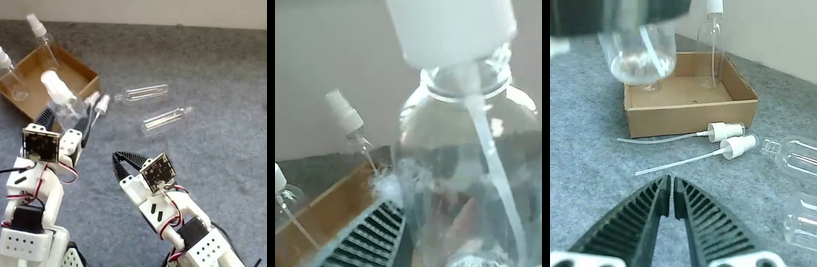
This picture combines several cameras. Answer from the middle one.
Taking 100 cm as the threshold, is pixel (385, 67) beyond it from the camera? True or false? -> false
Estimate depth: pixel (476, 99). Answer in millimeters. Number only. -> 81
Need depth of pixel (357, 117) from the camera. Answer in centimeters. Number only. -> 32.7
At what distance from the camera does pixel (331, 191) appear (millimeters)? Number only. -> 365
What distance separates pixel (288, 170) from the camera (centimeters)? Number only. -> 49.7
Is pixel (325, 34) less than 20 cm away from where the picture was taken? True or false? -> false
